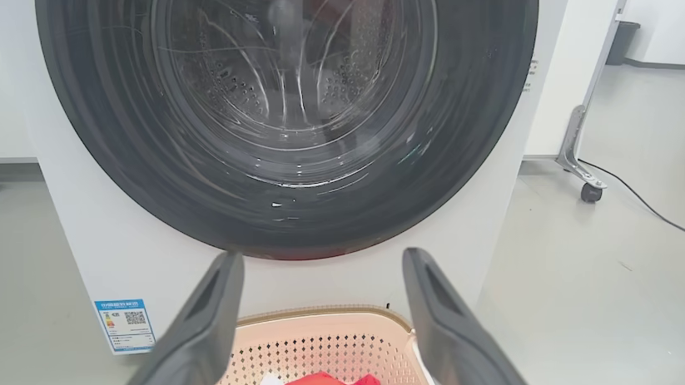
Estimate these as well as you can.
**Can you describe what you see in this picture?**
Your open gripper fingers are in front of a white front-loading washing machine with a round, dark-rimmed door, with a pale pink perforated basket holding red and white items below it on a light grey floor.

**Let me know whether pixel (327, 36) is farther from the camera than 1 m. True or false?**
False

**Please tell me whether pixel (619, 382) or the door located at (490, 64) is farther from the camera.**
Pixel (619, 382)

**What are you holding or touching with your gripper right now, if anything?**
Nothing, it's open and empty.

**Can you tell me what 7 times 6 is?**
7 times 6 is 42.

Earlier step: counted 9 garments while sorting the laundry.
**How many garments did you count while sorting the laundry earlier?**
I counted 9 garments.

